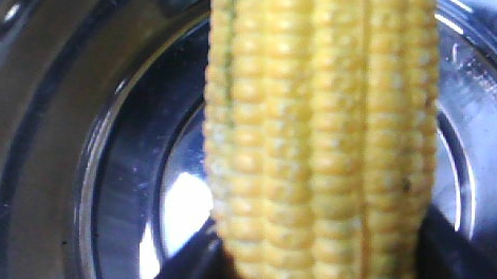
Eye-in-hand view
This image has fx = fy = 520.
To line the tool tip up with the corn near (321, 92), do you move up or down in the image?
up
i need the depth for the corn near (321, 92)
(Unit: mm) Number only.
86
